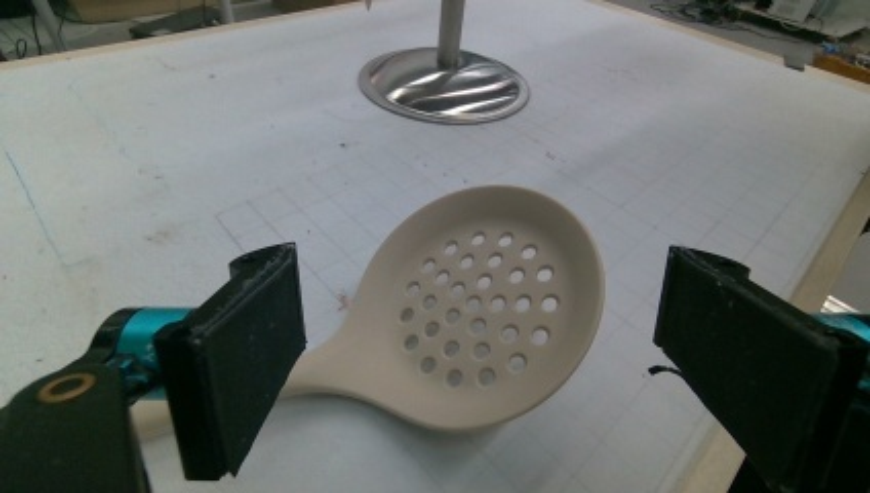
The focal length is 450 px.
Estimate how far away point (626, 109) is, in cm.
38.4
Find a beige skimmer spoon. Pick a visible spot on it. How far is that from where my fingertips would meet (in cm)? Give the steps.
Where the fingertips would meet: pixel (473, 275), depth ≈ 11.4 cm
Beige skimmer spoon: pixel (460, 344), depth ≈ 17.7 cm
Forward = object depth − fingertip depth = 17.7 − 11.4 = 6.3 cm
Right of the fingertips ≈ 0.0 cm
Down from the fingertips ≈ 3.1 cm
Straight-line distance = √(forward² + right² + down²) = √(6.3² + 0.0² + 3.1²) = 7.0 cm
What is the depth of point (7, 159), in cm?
27.0
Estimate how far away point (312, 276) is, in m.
0.222
